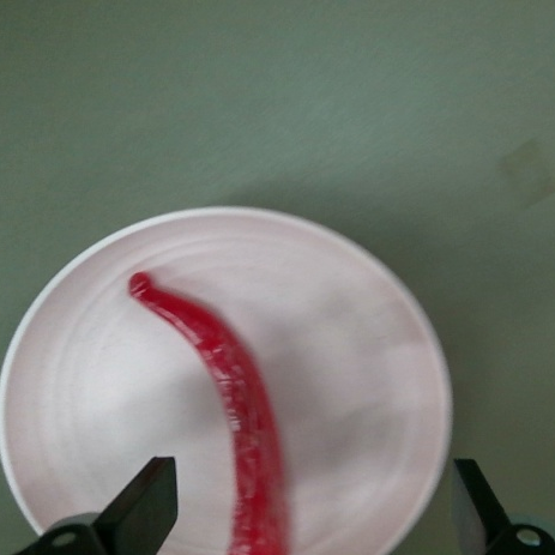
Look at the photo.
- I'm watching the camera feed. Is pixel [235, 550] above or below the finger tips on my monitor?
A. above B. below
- B.
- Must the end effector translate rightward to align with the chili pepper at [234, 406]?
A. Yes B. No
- B.
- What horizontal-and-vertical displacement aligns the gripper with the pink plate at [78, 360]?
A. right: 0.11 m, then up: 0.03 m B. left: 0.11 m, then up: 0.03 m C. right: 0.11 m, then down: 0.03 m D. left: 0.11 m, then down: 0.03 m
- B.
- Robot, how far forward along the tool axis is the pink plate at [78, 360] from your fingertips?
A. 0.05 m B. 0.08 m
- A.
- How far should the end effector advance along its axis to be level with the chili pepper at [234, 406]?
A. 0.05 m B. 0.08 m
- A.
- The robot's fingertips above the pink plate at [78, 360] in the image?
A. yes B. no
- B.
